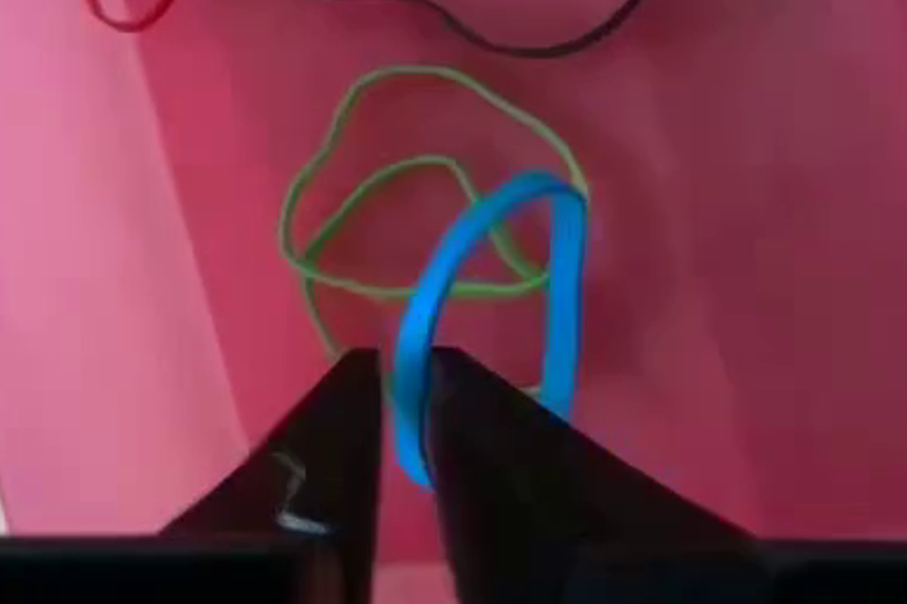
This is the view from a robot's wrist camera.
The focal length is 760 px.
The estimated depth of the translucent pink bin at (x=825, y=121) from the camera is 5.5 in.
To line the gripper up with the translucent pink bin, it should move 3.1 in right and 1.2 in up.
